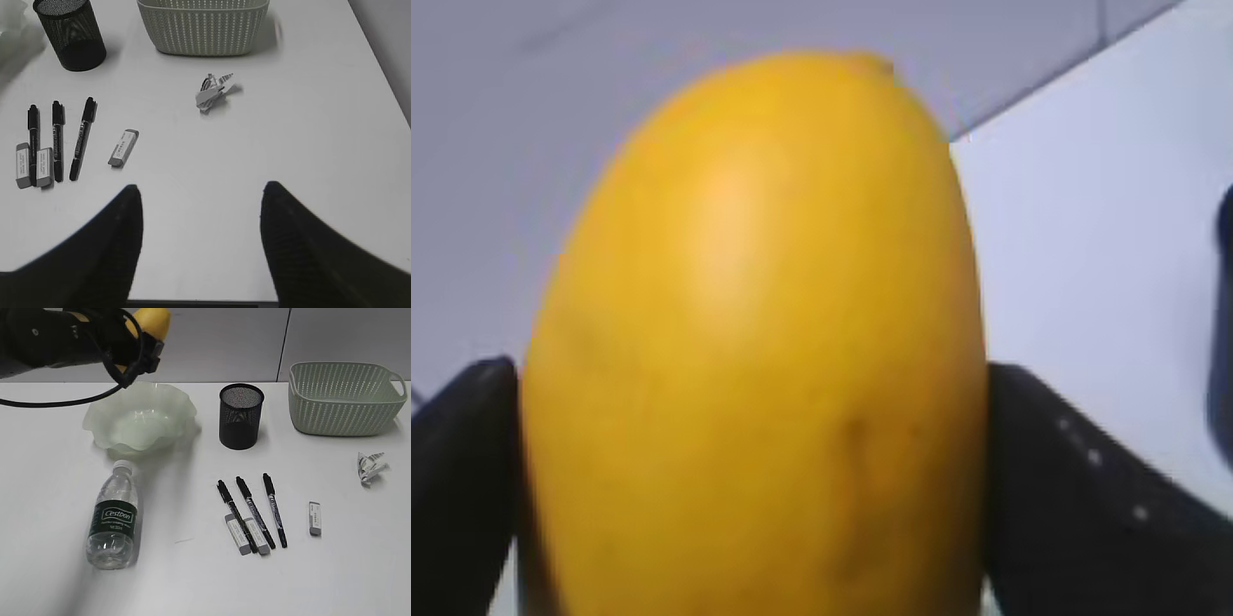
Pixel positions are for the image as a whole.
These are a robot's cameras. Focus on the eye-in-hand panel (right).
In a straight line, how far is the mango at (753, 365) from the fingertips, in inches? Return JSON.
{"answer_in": 1.6}
